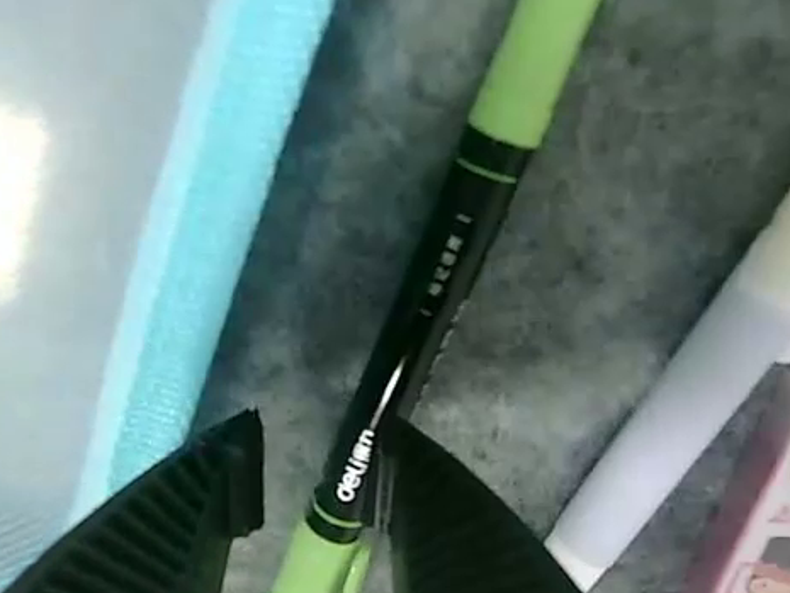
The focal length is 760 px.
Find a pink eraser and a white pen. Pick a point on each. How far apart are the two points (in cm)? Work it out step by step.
Pink eraser: at (773, 558), depth ≈ 12.6 cm
White pen: at (722, 405), depth ≈ 12.0 cm
Offset in the image plane ≈ 2.8 cm
Depth offset = 12.6 − 12.0 = 0.6 cm
Straight-line distance = √(offset in the image plane² + depth offset²) = √(2.8² + 0.6²) = 2.9 cm
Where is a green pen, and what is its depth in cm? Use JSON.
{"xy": [434, 276], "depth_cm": 11.5}
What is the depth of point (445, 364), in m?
0.13
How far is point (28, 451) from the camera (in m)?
0.14
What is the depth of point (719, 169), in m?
0.11
